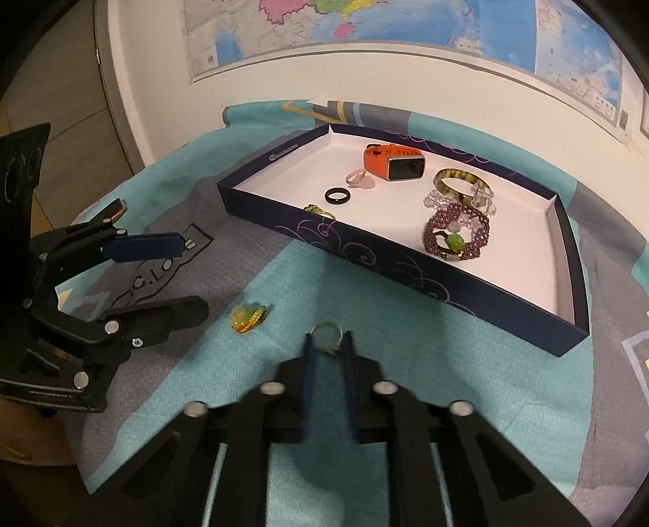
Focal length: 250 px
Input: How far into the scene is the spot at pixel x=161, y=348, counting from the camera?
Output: 0.131m
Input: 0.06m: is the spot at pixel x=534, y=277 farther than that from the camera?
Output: yes
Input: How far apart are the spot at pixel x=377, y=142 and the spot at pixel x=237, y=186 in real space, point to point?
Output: 0.175m
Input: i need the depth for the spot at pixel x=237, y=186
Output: 0.209m
